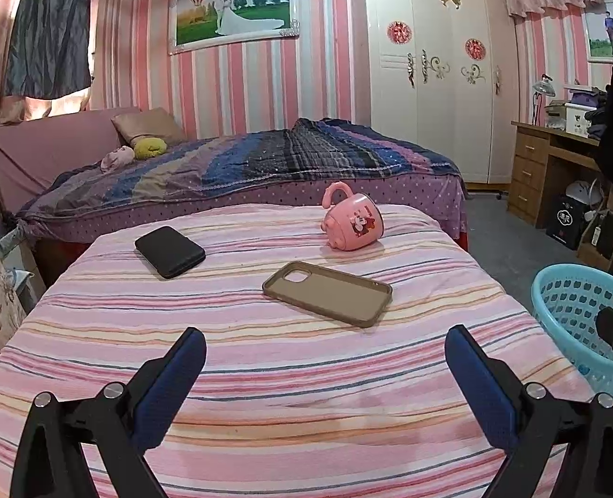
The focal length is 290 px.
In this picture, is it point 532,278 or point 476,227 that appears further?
point 476,227

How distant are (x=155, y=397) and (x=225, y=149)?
1517 millimetres

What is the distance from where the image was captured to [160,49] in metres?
2.250

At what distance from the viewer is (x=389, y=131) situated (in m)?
2.208

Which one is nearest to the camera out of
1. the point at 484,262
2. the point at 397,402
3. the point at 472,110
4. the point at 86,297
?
the point at 397,402

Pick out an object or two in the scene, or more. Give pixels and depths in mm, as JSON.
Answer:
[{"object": "black phone", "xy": [170, 251], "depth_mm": 443}, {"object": "case", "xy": [327, 294], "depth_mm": 347}, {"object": "striped cloth", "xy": [276, 402], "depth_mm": 217}, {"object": "tipped pink mug", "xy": [355, 226], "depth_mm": 414}]

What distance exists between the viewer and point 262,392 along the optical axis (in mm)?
226

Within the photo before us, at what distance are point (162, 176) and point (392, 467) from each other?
120.4 centimetres

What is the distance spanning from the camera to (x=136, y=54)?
223.2 centimetres

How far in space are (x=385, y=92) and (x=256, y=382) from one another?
2.391 m

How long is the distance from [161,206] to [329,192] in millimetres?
777

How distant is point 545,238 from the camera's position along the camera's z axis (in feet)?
4.900

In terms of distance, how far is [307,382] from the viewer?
9.26 inches

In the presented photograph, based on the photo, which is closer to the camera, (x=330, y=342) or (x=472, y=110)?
(x=330, y=342)

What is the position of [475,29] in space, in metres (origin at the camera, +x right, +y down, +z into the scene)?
(1.505, -2.018, 1.769)

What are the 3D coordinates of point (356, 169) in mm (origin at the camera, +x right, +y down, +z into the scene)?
(176, -280, 995)

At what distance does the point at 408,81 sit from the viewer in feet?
6.640

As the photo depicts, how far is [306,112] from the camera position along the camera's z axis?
269.7 centimetres
